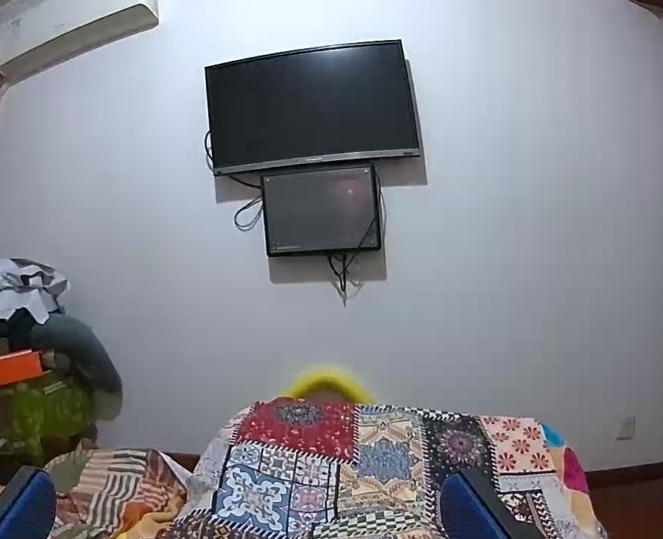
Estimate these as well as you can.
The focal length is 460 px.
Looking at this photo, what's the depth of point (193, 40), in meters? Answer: 1.651 m.
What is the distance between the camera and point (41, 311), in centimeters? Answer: 146.3 cm.
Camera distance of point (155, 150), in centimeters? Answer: 168.6 cm.
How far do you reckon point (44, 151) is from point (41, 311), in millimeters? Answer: 793 mm.
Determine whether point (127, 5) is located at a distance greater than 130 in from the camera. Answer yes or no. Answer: No.
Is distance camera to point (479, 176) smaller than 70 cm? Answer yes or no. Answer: No.
